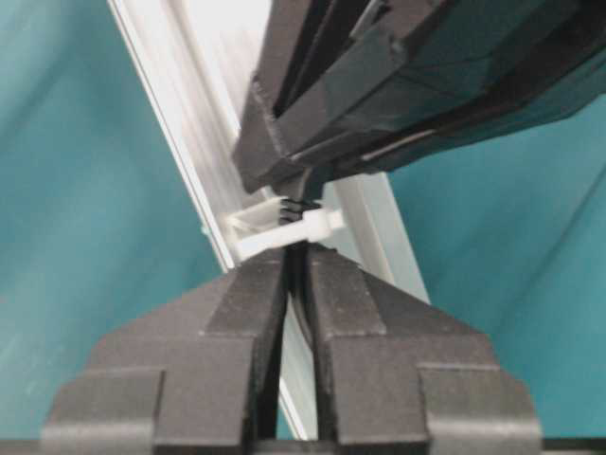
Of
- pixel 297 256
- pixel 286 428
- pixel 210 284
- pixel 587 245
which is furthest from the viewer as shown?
pixel 587 245

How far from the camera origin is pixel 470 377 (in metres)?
0.081

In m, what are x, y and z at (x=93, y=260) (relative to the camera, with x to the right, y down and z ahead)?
(-0.069, 0.008, 0.205)

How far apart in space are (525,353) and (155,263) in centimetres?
15.8

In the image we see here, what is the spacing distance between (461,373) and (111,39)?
0.161m

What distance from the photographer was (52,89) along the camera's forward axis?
7.61 inches

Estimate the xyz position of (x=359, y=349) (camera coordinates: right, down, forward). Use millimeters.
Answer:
(9, 16, 90)

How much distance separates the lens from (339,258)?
13.8cm

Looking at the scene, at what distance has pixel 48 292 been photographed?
0.204m

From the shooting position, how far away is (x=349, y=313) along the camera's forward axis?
10.4 cm

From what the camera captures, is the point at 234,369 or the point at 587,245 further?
the point at 587,245

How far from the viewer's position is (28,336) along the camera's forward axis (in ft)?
0.670

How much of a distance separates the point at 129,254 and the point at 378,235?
0.084m

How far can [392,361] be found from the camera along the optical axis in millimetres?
85

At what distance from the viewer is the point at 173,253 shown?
0.696ft

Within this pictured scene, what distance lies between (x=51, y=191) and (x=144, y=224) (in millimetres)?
31

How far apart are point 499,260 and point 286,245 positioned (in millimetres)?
137

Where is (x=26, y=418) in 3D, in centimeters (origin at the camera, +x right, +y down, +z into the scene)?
(-9.3, 6.2, 20.9)

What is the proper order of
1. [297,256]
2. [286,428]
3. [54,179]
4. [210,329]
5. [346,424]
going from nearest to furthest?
[346,424]
[210,329]
[297,256]
[54,179]
[286,428]

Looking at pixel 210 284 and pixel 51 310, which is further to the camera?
pixel 51 310

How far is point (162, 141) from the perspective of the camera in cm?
20.5

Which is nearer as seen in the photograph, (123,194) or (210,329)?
(210,329)

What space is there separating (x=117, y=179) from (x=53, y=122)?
0.086 feet
